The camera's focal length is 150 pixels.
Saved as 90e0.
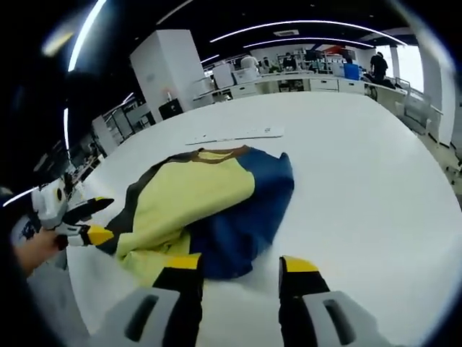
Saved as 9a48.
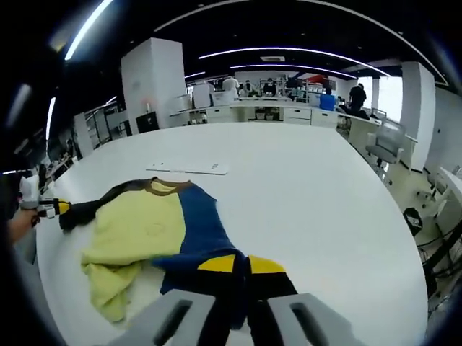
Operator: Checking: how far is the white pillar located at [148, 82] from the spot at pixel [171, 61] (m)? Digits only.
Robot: 0.77
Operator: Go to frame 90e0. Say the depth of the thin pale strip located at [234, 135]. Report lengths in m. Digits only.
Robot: 0.39
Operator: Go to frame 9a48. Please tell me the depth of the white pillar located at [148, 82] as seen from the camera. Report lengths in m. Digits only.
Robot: 1.97
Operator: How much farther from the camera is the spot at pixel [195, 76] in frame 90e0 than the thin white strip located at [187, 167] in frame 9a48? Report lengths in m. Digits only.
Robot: 2.01
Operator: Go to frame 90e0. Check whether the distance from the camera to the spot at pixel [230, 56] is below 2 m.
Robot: no
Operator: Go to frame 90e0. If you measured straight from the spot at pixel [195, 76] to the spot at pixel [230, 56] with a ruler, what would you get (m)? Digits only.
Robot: 2.94
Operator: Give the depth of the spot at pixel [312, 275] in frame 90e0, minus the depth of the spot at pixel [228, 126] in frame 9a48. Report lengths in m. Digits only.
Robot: -0.69
